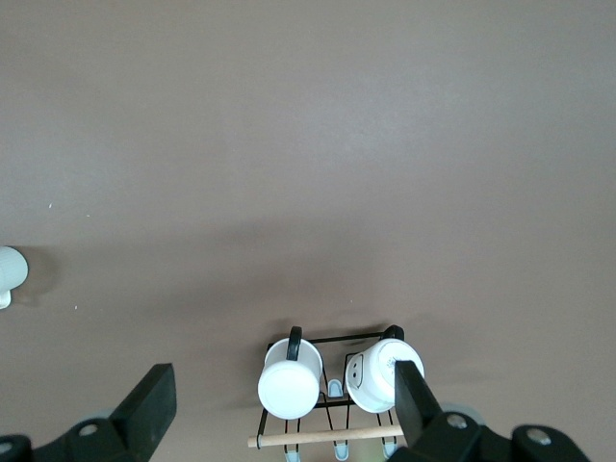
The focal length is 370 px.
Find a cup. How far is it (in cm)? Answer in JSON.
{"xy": [290, 379], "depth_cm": 53.3}
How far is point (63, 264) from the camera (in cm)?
65.1
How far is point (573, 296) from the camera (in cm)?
63.7
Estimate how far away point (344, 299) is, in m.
0.649
